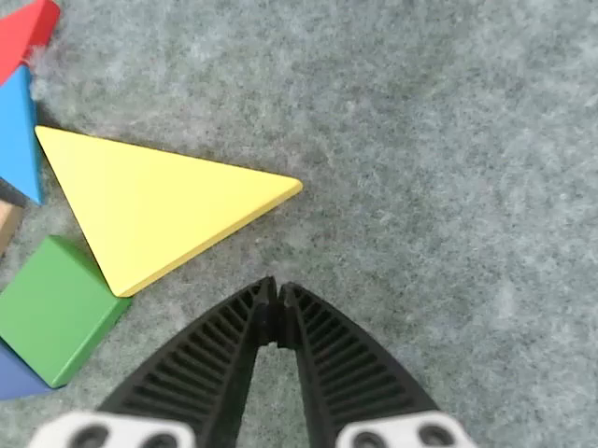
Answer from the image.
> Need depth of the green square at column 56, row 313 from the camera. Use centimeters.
The distance from the camera to the green square at column 56, row 313 is 13.5 centimeters.
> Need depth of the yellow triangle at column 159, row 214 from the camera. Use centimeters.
The distance from the camera to the yellow triangle at column 159, row 214 is 13.5 centimeters.
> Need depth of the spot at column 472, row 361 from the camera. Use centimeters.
The distance from the camera to the spot at column 472, row 361 is 13.0 centimeters.
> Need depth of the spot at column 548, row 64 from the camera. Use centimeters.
The distance from the camera to the spot at column 548, row 64 is 14.0 centimeters.
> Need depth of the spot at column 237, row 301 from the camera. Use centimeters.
The distance from the camera to the spot at column 237, row 301 is 11.5 centimeters.
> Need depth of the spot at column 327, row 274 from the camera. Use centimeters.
The distance from the camera to the spot at column 327, row 274 is 13.8 centimeters.
